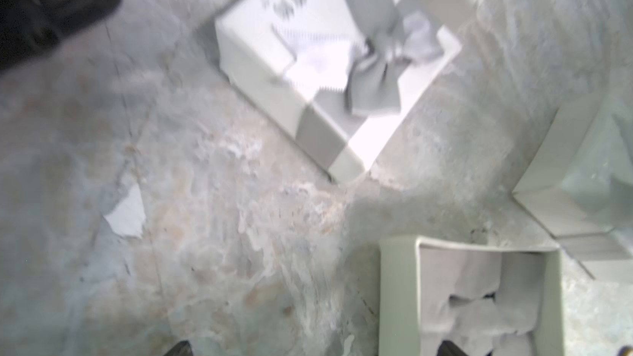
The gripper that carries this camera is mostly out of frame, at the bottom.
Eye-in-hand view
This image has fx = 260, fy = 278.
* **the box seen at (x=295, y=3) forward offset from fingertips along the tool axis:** 55 mm
